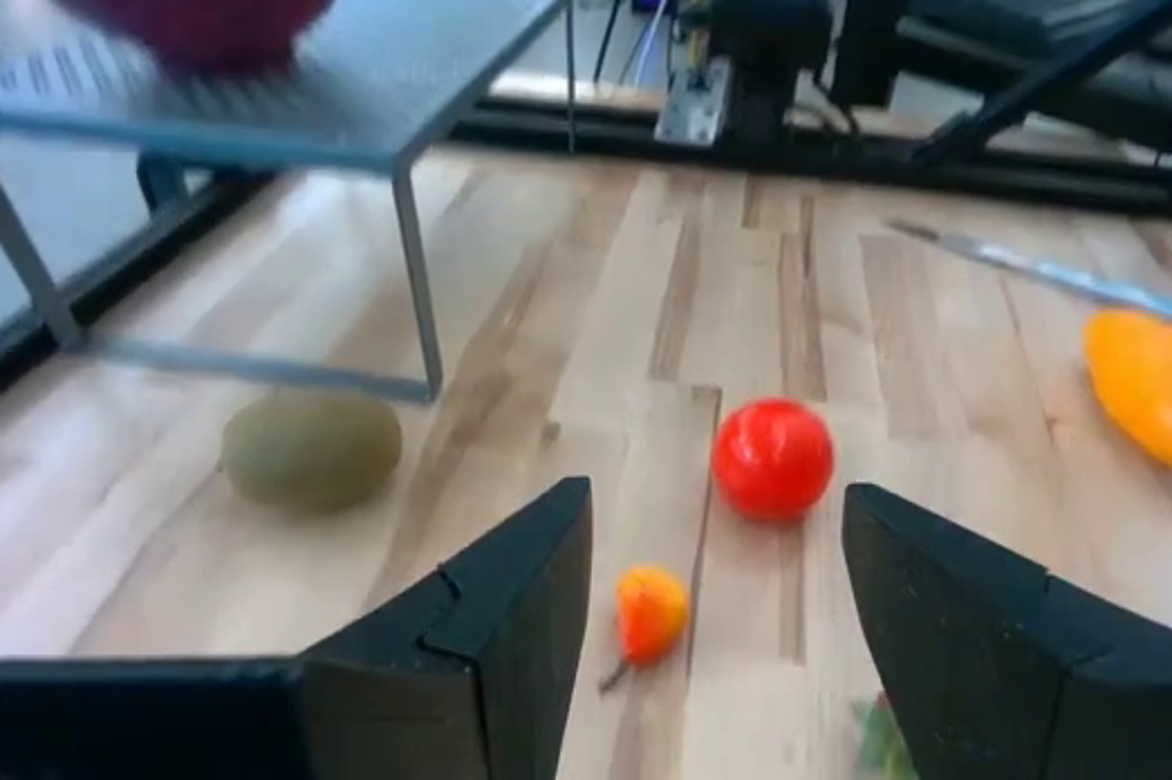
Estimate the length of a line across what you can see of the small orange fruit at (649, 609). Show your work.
Physical size ≈ 3.8 cm
Edge pixels: (641, 669), (656, 567)
Size in the image = sqrt((656 - 641)^2 + (669 - 567)^2) = 103 px
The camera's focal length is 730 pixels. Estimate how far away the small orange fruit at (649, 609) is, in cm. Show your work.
Distance from the camera = focal length * physical size / size in the image = 730 * 3.8 / 103 = 26.9 cm
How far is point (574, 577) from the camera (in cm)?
9.0
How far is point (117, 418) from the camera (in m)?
0.356
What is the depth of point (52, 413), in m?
0.356
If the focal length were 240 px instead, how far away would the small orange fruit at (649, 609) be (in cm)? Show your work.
Distance from the camera = focal length * physical size / size in the image = 240 * 3.8 / 103 = 8.9 cm
